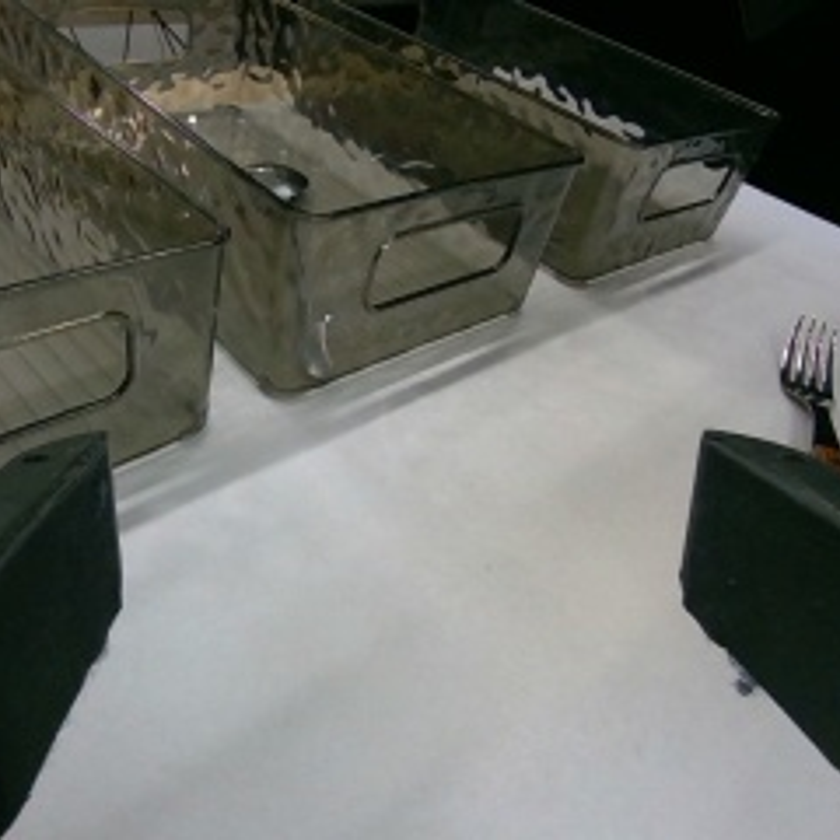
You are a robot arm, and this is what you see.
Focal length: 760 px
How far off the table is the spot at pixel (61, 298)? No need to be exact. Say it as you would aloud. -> Three inches.
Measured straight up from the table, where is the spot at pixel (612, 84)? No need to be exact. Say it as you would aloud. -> Two inches.
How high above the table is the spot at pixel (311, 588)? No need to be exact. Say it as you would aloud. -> Zero inches.
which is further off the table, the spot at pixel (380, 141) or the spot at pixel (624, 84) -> The spot at pixel (624, 84).
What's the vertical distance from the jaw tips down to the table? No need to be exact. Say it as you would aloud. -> Four inches.
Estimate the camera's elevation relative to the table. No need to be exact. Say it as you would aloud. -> Seven inches.
